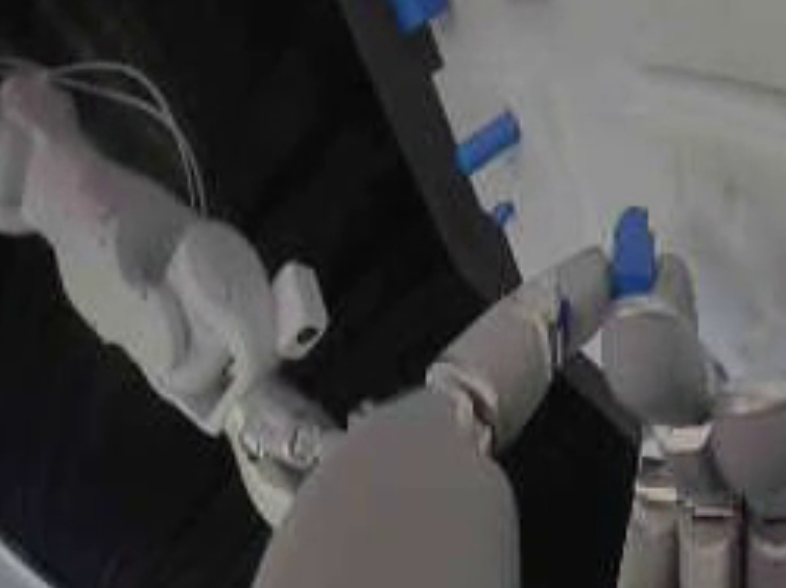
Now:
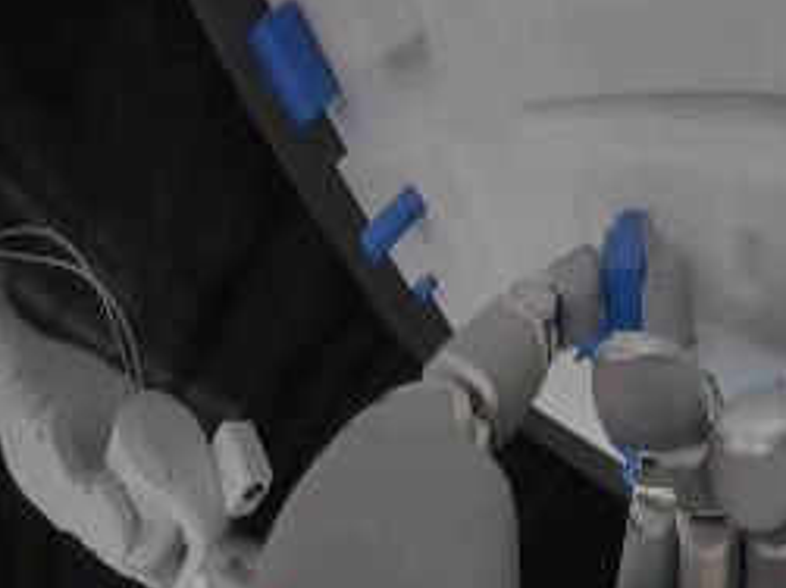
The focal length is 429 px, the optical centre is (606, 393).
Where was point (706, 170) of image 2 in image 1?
out of view
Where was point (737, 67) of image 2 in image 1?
out of view
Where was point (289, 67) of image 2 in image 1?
out of view
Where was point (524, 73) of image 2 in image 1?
[651, 38]
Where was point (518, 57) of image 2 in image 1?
[647, 23]
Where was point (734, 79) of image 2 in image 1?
out of view
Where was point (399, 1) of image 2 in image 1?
out of view
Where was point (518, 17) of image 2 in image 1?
out of view
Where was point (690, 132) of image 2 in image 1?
out of view
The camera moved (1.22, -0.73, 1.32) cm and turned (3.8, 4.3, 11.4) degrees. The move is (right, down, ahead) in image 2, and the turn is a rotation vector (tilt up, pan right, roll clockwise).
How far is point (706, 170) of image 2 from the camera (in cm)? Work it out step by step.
Same point in image 1: out of view, so can't triangulate
Depth ~ 10.6 cm
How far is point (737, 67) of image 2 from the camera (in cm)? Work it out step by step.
Same point in image 1: out of view, so can't triangulate
Depth ~ 8.0 cm
